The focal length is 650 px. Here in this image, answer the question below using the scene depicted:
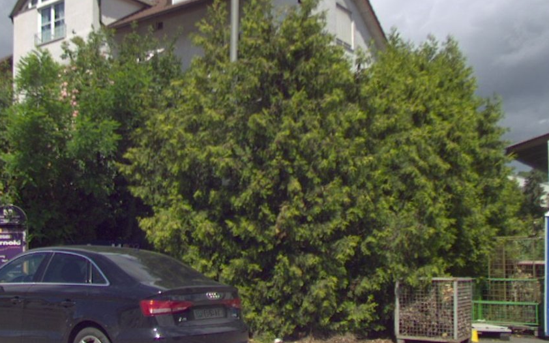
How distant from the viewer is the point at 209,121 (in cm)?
961

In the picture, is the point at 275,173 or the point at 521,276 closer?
the point at 275,173

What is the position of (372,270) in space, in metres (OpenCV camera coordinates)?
(1.43, 1.45, 10.04)

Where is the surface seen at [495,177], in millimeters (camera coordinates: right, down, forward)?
(4329, 135, 14051)

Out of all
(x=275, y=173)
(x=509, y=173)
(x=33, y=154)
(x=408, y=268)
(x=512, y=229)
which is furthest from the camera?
(x=33, y=154)

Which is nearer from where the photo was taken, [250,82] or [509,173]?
[250,82]

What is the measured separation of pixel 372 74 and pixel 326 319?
352 cm

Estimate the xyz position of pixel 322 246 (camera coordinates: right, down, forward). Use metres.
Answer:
(0.64, 1.02, 9.20)

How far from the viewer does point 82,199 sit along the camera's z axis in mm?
16862

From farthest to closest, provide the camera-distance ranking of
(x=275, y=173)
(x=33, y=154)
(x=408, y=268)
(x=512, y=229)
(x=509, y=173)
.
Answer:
1. (x=33, y=154)
2. (x=512, y=229)
3. (x=509, y=173)
4. (x=408, y=268)
5. (x=275, y=173)

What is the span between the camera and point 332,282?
31.5 ft

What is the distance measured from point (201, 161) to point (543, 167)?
48.5 ft

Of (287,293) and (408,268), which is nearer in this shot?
(287,293)

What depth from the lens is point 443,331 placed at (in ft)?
31.4

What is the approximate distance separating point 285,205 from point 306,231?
17.9 inches

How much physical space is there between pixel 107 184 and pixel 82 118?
2305 millimetres

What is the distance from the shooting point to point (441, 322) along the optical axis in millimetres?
9452

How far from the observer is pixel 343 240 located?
388 inches

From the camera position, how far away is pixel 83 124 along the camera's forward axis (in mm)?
16078

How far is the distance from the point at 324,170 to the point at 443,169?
322cm

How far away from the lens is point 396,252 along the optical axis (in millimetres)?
10220

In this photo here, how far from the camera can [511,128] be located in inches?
562

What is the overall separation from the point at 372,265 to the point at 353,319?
1.21 meters
